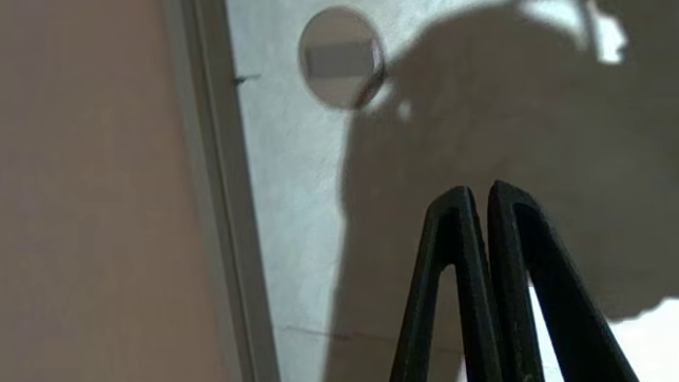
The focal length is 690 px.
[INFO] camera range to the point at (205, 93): 45.2 cm.
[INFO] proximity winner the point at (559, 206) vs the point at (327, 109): The point at (559, 206).
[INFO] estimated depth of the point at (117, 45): 40.7 cm.
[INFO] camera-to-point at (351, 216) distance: 44.4 cm.
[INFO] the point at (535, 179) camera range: 37.0 cm.
